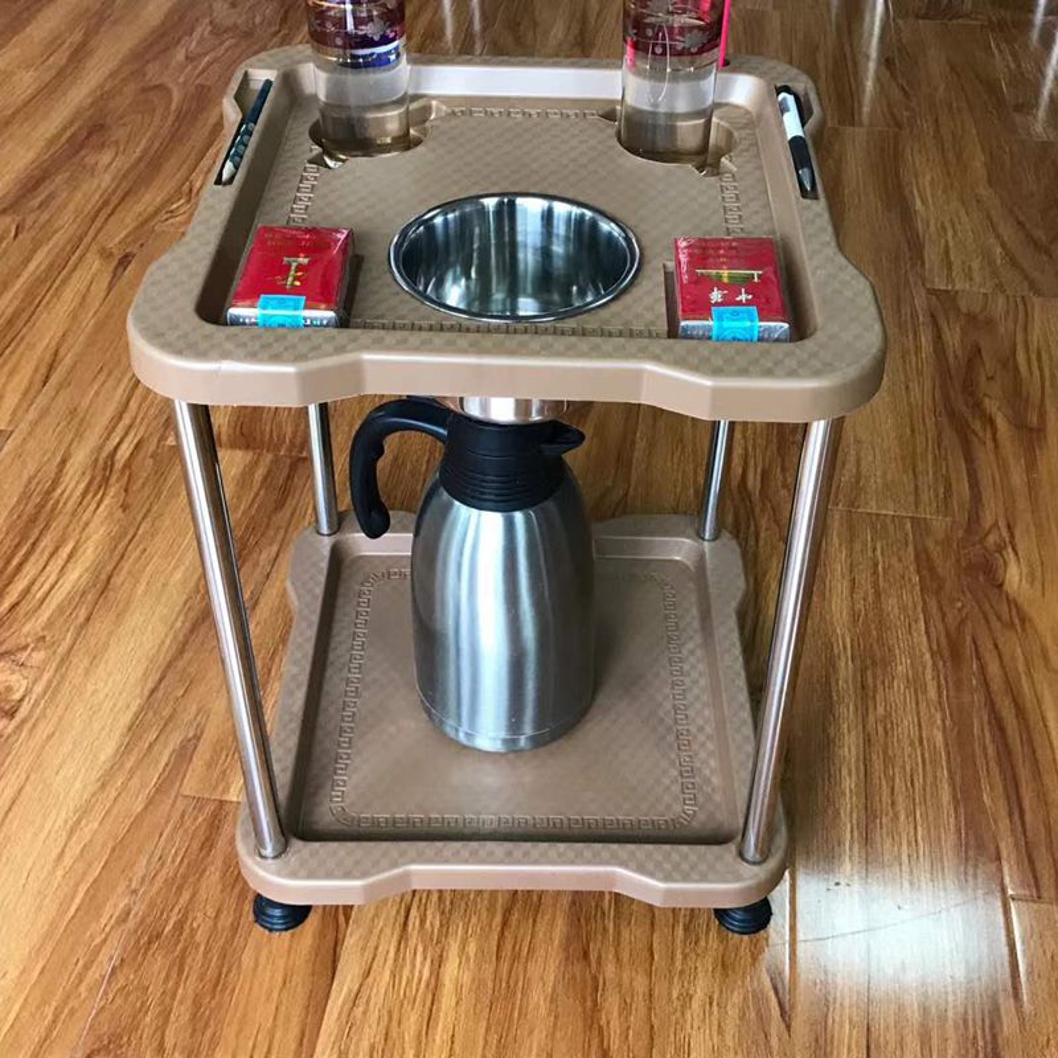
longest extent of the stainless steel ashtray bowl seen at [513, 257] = 15 cm.
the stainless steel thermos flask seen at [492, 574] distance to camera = 123 cm.
